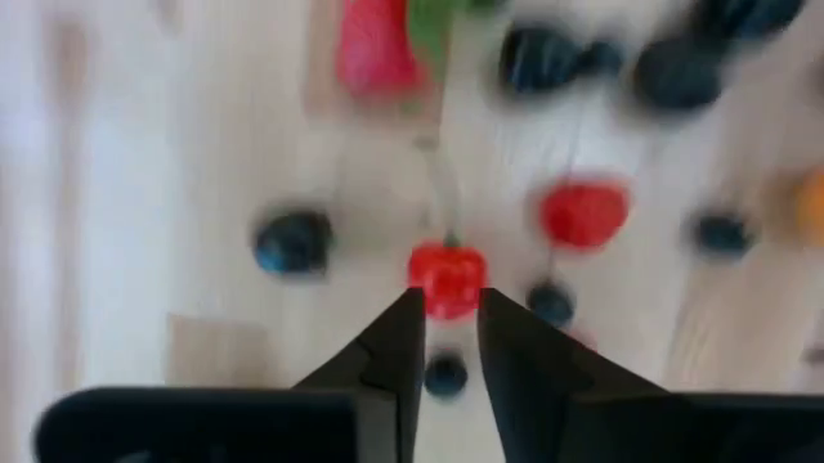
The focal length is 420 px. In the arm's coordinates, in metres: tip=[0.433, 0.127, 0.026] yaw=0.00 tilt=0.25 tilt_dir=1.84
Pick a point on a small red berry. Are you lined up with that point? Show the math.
Small red berry: pixel (446, 274)
Going straight down, the gripper lands at: (452, 292)
Offset right in the image ≈ -0.002 m
Offset up in the image ≈ 0.005 m
Image right, in the arm's axes = (cos(yaw), sin(yaw)) = (cos(0.00), sin(0.00)) = (1.000, 0.000)
Image up, in the arm's axes = (-sin(yaw), cos(yaw)) = (0.000, 1.000)
Move = offset right * image right + offset up * image up = -0.002 * (1.000, 0.000) + 0.005 * (0.000, 1.000) = (-0.002, 0.005) m
Goal = tip + move = (0.433, 0.127) + (-0.002, 0.005) = (0.431, 0.132) m
Distance to move = sqrt((-0.002)^2 + 0.005^2) = 0.005 m
Lined up (within 0.02 m)? 0.005 < 0.02, so yes
